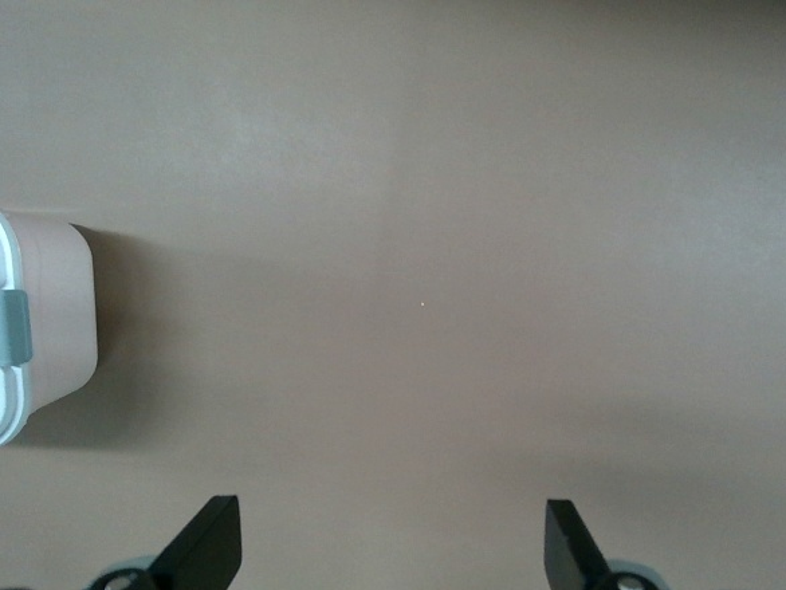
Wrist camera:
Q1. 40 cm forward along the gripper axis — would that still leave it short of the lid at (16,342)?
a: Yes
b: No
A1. b

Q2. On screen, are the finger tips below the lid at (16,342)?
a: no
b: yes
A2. b

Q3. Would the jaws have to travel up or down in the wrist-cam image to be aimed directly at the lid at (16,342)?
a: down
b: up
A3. b

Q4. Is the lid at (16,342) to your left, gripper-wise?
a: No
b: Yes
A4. b

